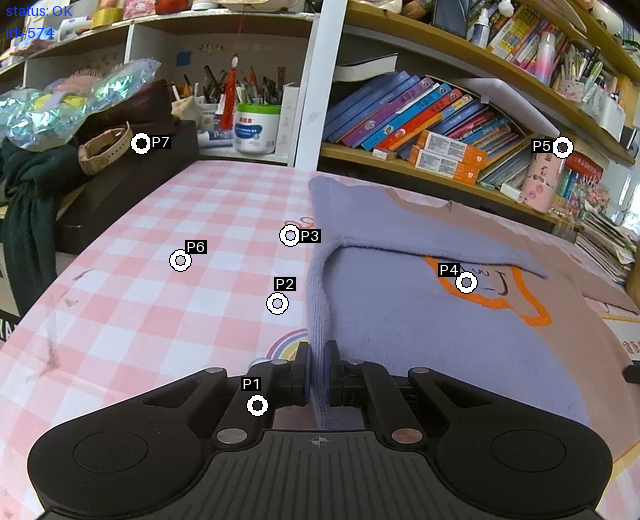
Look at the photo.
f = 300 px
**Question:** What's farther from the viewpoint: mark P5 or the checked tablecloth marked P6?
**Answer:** mark P5

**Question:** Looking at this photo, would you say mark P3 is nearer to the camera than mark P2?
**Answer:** no

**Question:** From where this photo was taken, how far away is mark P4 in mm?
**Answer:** 265mm

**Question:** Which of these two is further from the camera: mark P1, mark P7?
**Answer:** mark P7

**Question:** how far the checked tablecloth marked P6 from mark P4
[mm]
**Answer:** 258mm

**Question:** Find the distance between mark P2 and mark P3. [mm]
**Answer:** 103mm

